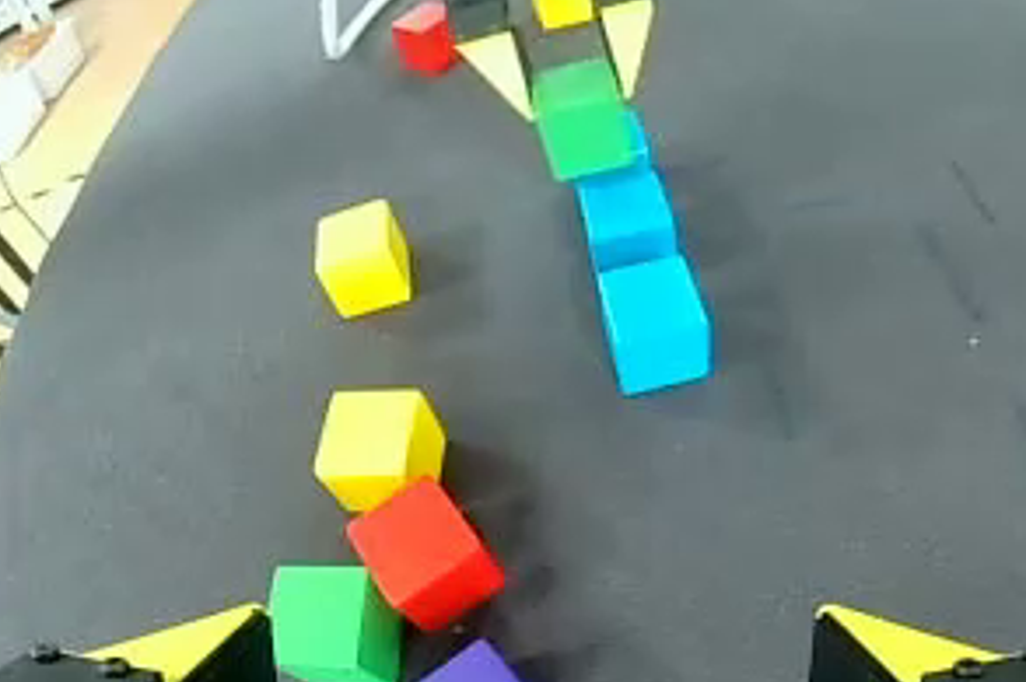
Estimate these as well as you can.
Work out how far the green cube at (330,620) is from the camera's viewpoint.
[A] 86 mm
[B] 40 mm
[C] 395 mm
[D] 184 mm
D
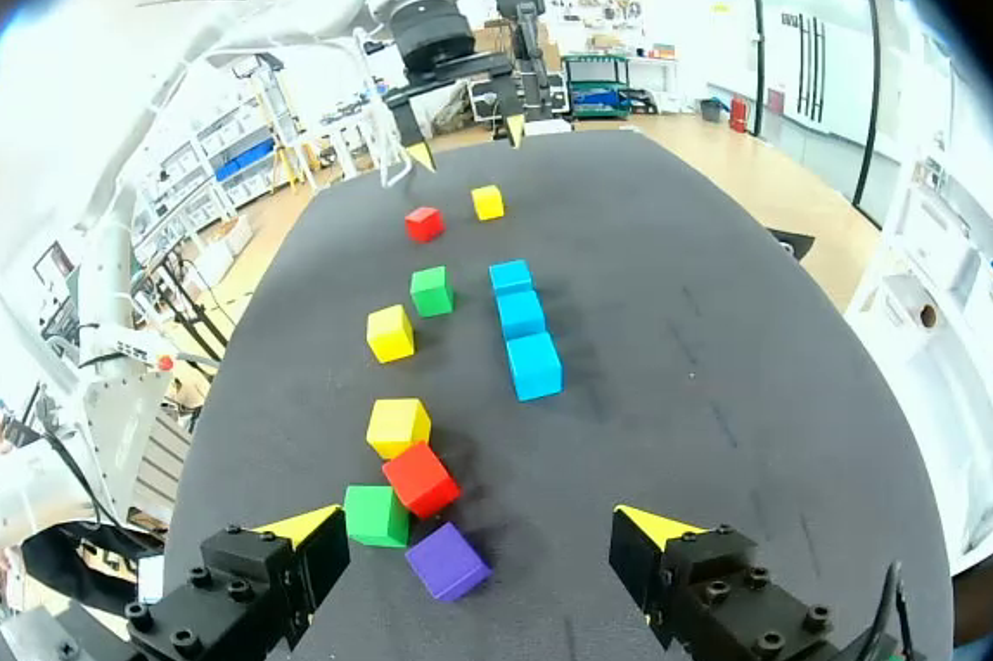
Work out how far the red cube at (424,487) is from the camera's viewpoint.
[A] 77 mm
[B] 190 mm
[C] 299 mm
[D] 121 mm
B
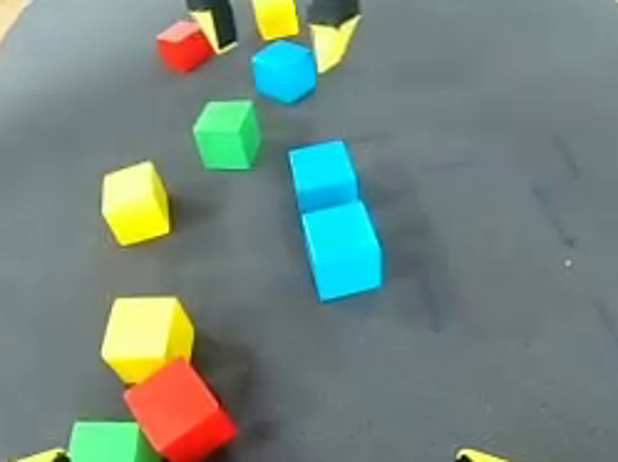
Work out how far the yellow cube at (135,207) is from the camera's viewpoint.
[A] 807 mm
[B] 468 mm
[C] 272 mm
C
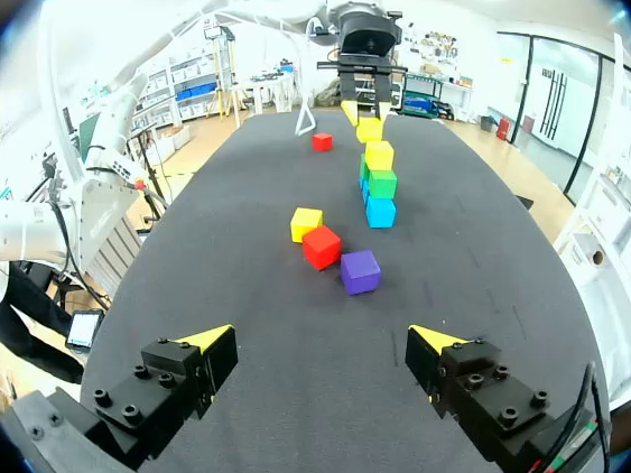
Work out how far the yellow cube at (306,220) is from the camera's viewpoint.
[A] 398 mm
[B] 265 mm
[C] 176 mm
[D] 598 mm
B
